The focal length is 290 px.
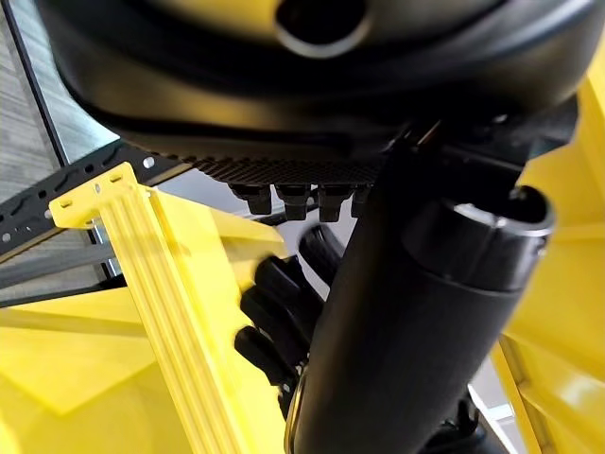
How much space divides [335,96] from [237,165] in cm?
3.3

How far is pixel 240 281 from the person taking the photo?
1.122 ft

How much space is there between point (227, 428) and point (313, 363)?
0.647ft

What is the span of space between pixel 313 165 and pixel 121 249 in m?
0.235

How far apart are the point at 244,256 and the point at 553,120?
36.8 centimetres

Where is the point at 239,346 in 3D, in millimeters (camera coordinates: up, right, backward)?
(-92, -65, -242)

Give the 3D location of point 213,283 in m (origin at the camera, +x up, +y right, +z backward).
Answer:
(-0.044, -0.101, -0.278)

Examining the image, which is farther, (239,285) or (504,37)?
(239,285)

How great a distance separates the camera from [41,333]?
0.479 meters

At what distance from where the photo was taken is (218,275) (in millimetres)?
295

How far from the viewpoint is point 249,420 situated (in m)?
0.241

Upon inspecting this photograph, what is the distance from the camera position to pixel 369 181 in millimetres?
76

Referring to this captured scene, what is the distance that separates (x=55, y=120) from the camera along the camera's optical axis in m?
0.811

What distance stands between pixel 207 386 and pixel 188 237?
5.14 inches

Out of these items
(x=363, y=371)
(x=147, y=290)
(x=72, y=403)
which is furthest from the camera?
(x=72, y=403)

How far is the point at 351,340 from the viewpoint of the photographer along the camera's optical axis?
0.062 m

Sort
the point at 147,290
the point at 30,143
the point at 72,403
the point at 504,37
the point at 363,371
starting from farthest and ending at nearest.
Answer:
1. the point at 30,143
2. the point at 72,403
3. the point at 147,290
4. the point at 363,371
5. the point at 504,37

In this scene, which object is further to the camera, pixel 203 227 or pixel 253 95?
pixel 203 227

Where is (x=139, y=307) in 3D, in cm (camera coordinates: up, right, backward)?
(-5.7, -14.4, -23.2)

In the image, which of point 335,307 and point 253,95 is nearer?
point 253,95

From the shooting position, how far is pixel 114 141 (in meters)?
0.261

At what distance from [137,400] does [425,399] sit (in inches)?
28.52

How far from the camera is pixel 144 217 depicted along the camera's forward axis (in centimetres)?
23.8
